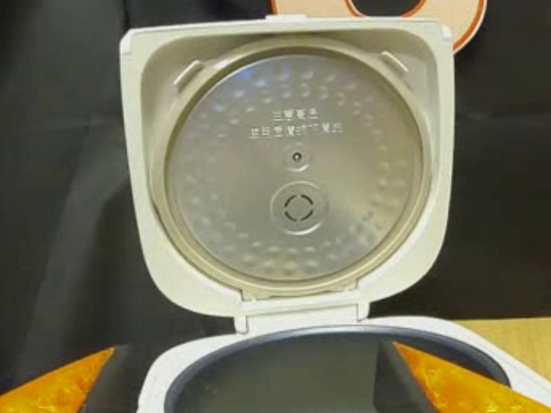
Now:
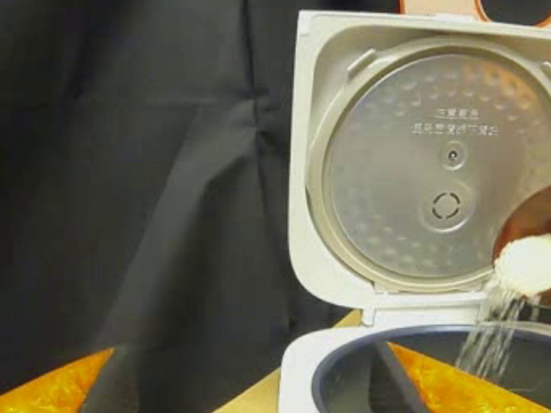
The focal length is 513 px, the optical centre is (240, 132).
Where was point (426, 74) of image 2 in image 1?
[257, 79]
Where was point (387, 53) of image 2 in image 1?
[216, 62]
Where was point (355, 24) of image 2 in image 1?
[180, 37]
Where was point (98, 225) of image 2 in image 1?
[1, 254]
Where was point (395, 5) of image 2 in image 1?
[263, 10]
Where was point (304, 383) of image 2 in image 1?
[159, 401]
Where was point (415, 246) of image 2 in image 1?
[273, 250]
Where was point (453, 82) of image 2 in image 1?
[287, 84]
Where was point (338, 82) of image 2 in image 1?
[169, 96]
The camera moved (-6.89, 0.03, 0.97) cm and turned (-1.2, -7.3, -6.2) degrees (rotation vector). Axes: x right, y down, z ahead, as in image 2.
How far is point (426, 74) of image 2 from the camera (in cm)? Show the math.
Match in image 1: (257, 79)
Lens distortion: too large to triangulate
Depth: about 34.1 cm
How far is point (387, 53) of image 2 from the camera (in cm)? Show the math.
Match in image 1: (216, 62)
Lens distortion: too large to triangulate
Depth: about 34.0 cm
